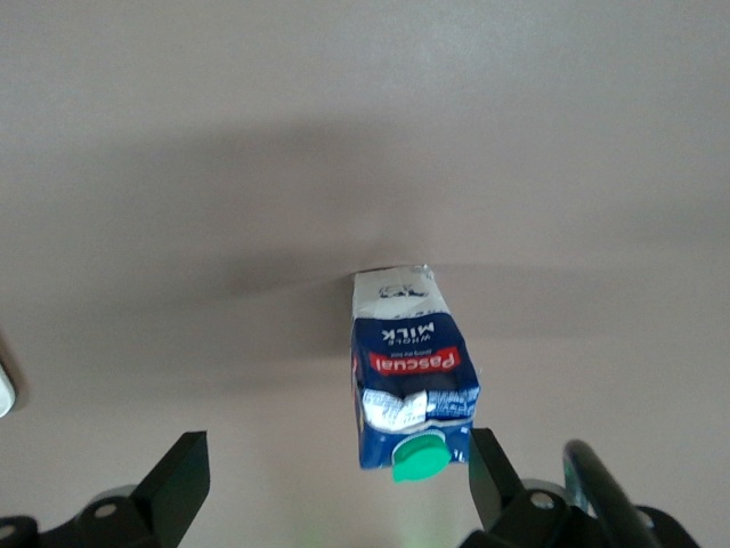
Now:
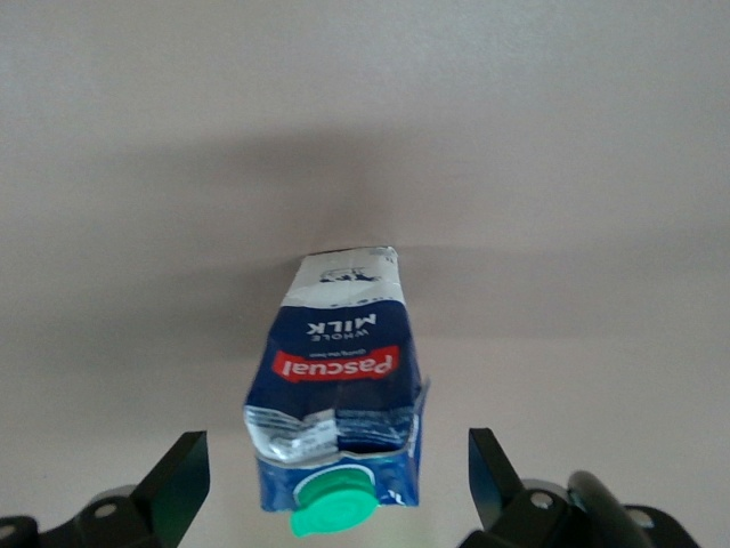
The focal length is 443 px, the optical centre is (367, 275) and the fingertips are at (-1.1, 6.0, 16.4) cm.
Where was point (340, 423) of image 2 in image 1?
[429, 401]
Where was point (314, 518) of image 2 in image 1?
[408, 469]
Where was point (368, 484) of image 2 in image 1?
[443, 445]
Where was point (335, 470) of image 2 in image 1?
[422, 436]
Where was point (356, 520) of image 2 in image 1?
[435, 470]
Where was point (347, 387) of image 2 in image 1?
[426, 377]
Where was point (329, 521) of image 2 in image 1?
[417, 471]
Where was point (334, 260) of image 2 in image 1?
[384, 278]
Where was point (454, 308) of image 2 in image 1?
[477, 314]
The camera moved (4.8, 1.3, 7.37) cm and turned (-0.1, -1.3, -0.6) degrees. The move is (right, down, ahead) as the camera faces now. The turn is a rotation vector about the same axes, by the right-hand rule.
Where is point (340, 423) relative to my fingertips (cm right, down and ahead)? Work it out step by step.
Same point in image 1: (429, 401)
Lens distortion: small
With the camera's turn undone = (429, 401) rotated by (0.1, 1.3, 0.6) degrees = (438, 401)
Disparity in x = 438 - 340 = 98 px
Pixels from centre = 438 - 367 = 71 px
Depth = (focal length × move right - pixels from centre × move ahead) / disparity = (443 × 4.8 - 71 × 7.37) / 98 = (2126.4 - 523.27) / 98 = 1603.13 / 98 = 16.4 cm
Right of the camera = (x - centre x) × depth / focal length = (340 - 367) × 16.4 / 443 = -1.0 cm
Down from the camera = (y - centre y) × depth / focal length = (423 - 275) × 16.4 / 443 = 5.5 cm
From the fingertips = (right, down, depth) - fingertips = (-1.0, 5.5, 16.4) - (-1.1, 6.0, 16.4) = (0.1, -0.5, 0.0) cm
Is that point where the fingertips would close? yes
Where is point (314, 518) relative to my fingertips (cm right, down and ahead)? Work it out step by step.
Same point in image 1: (408, 469)
Lens distortion: small
With the camera's turn undone = (408, 469) rotated by (0.1, 1.3, 0.6) degrees = (416, 469)
Disparity in x = 416 - 314 = 102 px
Pixels from centre = 416 - 367 = 49 px
Depth = (focal length × move right - pixels from centre × move ahead) / disparity = (443 × 4.8 - 49 × 7.37) / 102 = (2126.4 - 361.13) / 102 = 1765.27 / 102 = 17.3 cm
Right of the camera = (x - centre x) × depth / focal length = (314 - 367) × 17.3 / 443 = -2.1 cm
Down from the camera = (y - centre y) × depth / focal length = (518 - 275) × 17.3 / 443 = 9.5 cm
From the fingertips = (right, down, depth) - fingertips = (-2.1, 9.5, 17.3) - (-1.1, 6.0, 16.4) = (-1.0, 3.5, 0.9) cm
Is that point where the fingertips would close? no
